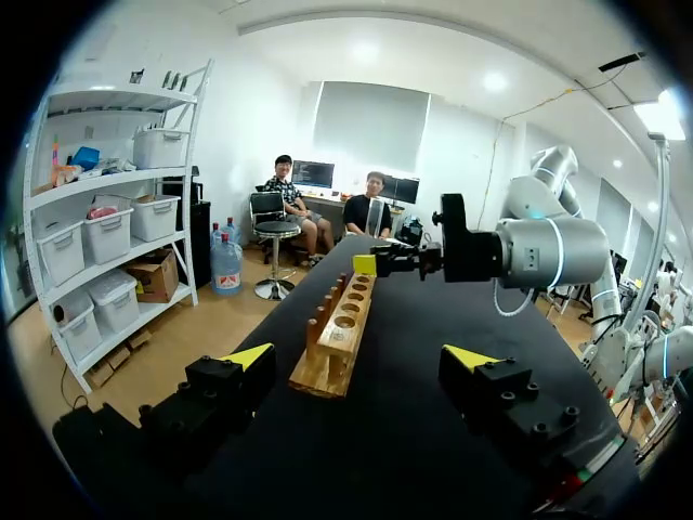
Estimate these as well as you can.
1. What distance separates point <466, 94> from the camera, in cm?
About 193.6 centimetres.
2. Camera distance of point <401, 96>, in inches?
About 91.2 inches.
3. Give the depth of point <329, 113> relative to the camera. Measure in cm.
About 255.2 centimetres.
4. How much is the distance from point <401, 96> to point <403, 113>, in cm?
About 24.5 centimetres.
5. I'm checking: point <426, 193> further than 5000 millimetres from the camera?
Nope.
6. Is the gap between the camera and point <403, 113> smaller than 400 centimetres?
Yep.
